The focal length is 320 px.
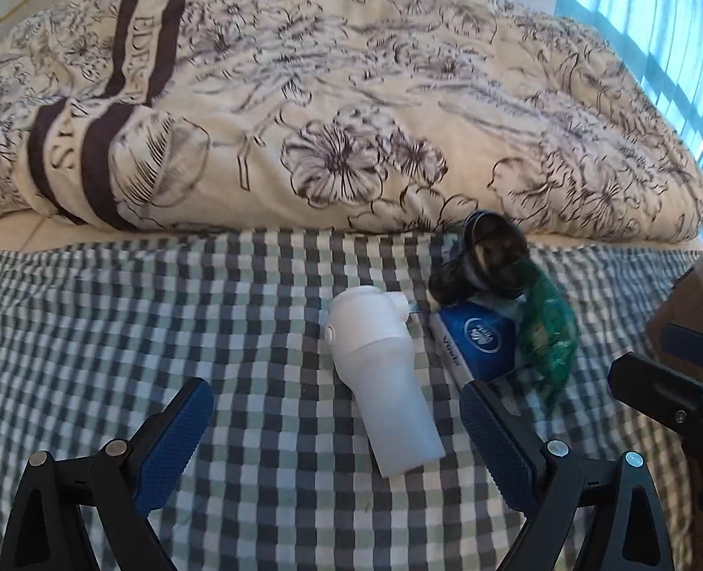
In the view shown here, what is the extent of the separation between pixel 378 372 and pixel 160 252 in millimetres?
182

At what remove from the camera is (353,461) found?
14.2 centimetres

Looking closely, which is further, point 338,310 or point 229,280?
point 229,280

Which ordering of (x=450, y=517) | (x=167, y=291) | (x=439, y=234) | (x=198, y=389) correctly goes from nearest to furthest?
(x=198, y=389)
(x=450, y=517)
(x=167, y=291)
(x=439, y=234)

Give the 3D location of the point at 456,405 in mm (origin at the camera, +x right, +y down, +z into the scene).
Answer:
(61, 68, 165)

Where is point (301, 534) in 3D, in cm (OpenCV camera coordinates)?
(-2.2, 11.8, 11.5)

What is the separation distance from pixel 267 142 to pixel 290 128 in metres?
0.02

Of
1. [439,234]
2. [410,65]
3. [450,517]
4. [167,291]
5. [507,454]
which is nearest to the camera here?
[507,454]

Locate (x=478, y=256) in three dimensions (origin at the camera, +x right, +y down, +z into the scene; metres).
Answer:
(0.076, -0.017, 0.179)

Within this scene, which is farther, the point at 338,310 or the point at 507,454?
the point at 338,310

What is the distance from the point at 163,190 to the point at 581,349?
0.33 m

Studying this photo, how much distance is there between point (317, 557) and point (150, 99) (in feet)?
1.52

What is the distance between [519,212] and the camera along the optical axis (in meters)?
0.24

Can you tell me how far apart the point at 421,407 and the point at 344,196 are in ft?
0.47

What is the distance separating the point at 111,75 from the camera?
29.7 cm

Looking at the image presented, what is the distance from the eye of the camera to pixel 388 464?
13.1 cm

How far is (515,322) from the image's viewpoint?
182 millimetres

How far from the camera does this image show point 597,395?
0.17 metres

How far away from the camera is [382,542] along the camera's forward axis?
11.4 centimetres

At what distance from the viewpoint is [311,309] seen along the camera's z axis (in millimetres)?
201

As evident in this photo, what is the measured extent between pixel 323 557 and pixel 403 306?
5.39 inches

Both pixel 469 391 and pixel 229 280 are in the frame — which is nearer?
pixel 469 391

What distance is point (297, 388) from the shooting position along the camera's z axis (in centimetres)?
16.6
